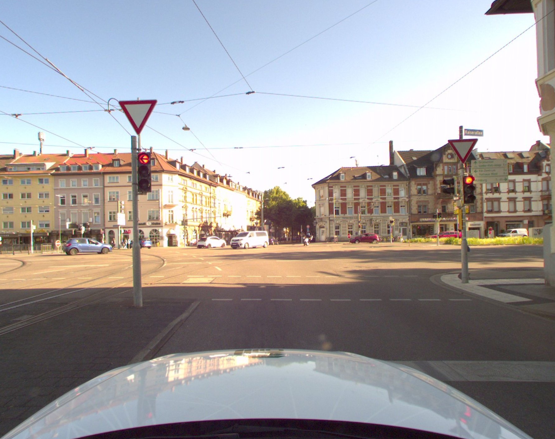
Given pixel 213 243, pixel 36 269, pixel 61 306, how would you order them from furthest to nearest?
pixel 213 243, pixel 36 269, pixel 61 306

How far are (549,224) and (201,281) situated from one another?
31.0 feet

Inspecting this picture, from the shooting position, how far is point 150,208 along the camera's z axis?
56545 millimetres

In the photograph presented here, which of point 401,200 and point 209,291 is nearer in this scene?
point 209,291

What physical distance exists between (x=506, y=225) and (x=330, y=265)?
6106 centimetres

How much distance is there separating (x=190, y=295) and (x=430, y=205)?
61.0m

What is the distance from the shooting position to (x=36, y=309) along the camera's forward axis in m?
5.67

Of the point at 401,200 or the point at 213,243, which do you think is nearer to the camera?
the point at 213,243

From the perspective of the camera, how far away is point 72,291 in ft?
25.1

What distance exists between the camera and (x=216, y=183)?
75.5m

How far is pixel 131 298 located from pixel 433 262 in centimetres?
1402

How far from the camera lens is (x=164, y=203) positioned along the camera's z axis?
56660 mm

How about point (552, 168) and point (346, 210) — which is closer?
point (552, 168)

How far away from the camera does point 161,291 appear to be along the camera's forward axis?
7622mm

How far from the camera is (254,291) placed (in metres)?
7.75

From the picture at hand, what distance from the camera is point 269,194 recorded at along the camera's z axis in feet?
228

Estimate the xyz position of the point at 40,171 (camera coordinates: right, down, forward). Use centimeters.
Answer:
(-4538, -899, 5525)

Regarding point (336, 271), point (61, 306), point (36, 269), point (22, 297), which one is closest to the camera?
point (61, 306)

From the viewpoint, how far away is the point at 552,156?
814 centimetres

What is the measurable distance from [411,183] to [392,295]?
5720cm

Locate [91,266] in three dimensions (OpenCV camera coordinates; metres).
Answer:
(-9.50, 2.35, 14.74)

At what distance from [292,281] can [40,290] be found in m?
7.20

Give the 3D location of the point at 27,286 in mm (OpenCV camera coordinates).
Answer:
(-7704, 2018, 8700)
